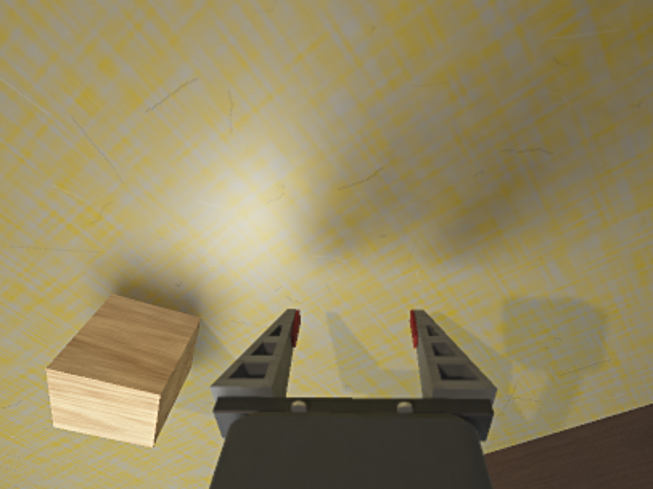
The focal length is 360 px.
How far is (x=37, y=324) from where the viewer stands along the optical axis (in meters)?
0.231

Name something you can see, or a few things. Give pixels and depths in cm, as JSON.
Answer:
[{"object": "block", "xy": [123, 370], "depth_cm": 18.0}]

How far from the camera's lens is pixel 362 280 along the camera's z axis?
7.51 inches

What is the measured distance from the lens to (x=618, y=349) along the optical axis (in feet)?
0.664

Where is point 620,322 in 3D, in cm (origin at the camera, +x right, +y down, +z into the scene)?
(16.4, 4.4, 19.1)

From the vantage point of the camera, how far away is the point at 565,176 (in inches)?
5.87

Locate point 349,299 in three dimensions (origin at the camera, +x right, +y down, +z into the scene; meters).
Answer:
(0.014, 0.031, 0.199)

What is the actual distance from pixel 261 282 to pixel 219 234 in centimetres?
3.4

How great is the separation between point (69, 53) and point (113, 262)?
100 millimetres

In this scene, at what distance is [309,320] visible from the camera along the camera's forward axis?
0.691ft

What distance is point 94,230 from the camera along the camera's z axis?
189mm

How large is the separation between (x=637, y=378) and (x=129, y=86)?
1.038ft

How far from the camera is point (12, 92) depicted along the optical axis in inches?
6.06

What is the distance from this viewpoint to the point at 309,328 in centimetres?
21.4
